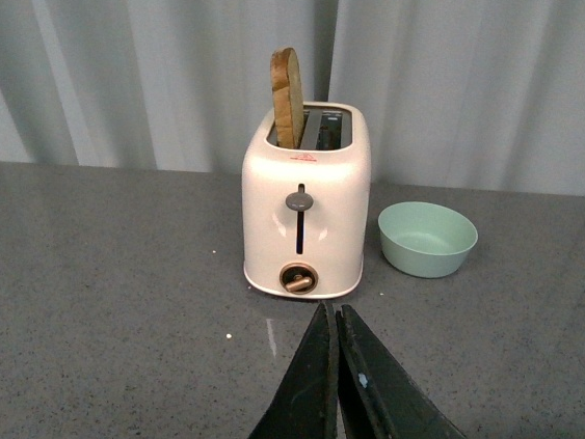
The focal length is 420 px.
Between the surface at (x=168, y=242) and the surface at (x=479, y=417), the one more in the foreground is the surface at (x=479, y=417).
From where the picture was taken, the surface at (x=284, y=277) is about four hundred eighteen millimetres away.
The distance from the camera to the surface at (x=538, y=135) comes out to six hundred fifty millimetres.
Between the surface at (x=578, y=188) and the surface at (x=70, y=350), the one closer to the camera is the surface at (x=70, y=350).
The distance from the camera to the surface at (x=306, y=1) is five hundred sixty-eight millimetres.
The distance from the surface at (x=306, y=1) to the surface at (x=578, y=188) is five hundred thirty-five millimetres.
A string stretched from the surface at (x=70, y=350) to the surface at (x=284, y=277) would measure two hundred fifteen millimetres.
